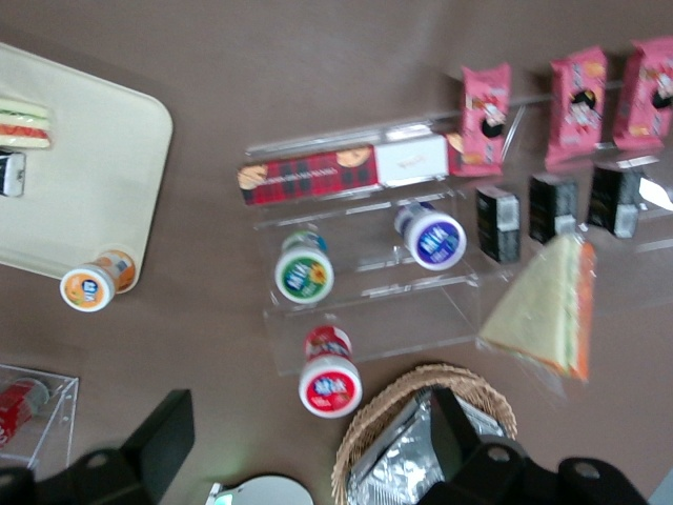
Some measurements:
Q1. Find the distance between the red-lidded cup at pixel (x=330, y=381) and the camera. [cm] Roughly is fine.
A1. 36 centimeters.

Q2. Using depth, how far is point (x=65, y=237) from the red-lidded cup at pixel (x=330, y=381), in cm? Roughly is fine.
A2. 42 centimeters.

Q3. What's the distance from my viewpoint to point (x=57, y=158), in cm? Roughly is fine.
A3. 50 centimeters.

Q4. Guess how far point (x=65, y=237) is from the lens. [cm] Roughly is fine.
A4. 53 centimeters.

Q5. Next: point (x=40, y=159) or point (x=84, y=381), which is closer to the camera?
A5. Point (x=40, y=159).

